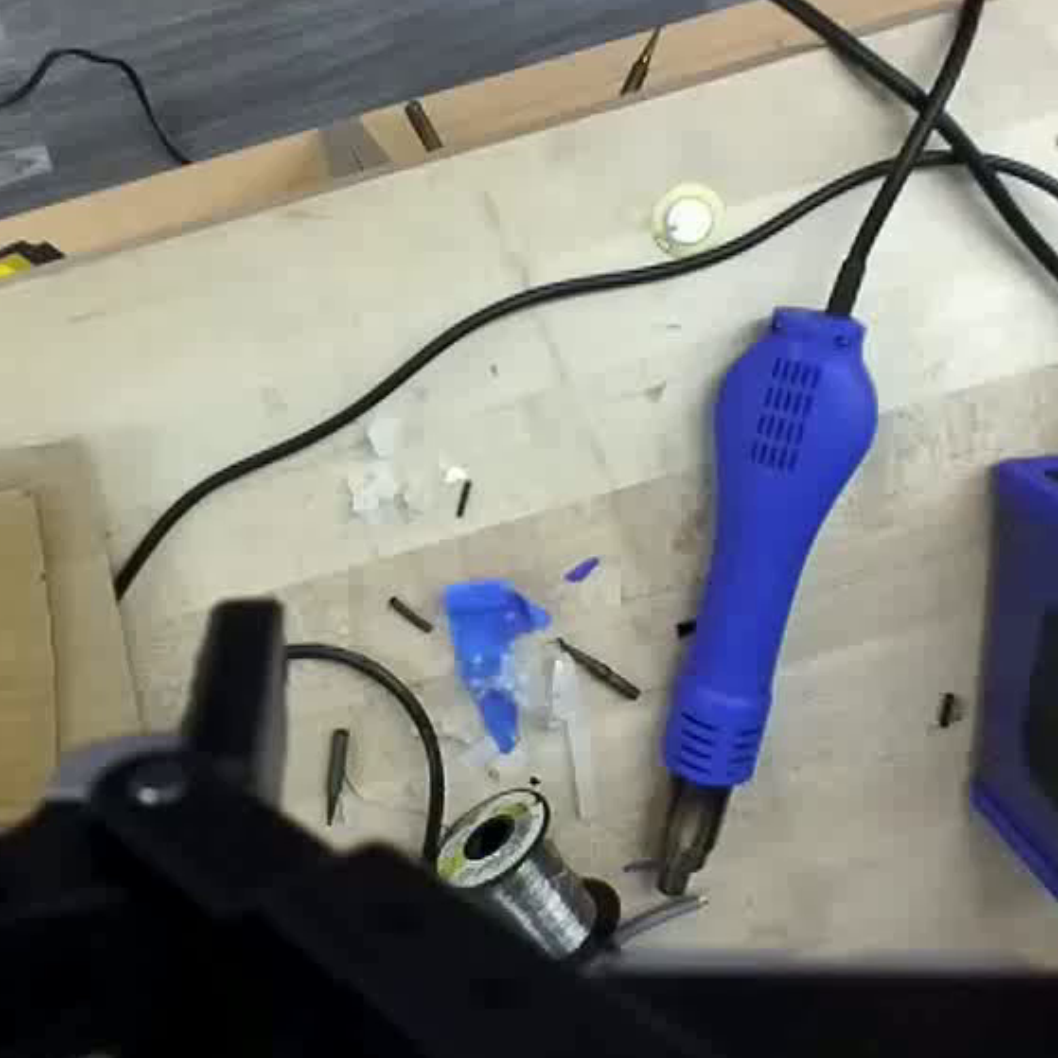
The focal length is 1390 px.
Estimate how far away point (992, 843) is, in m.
0.593
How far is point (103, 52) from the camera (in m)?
1.341
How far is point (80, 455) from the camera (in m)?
0.489
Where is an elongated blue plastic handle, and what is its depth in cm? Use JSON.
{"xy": [793, 411], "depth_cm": 48.3}
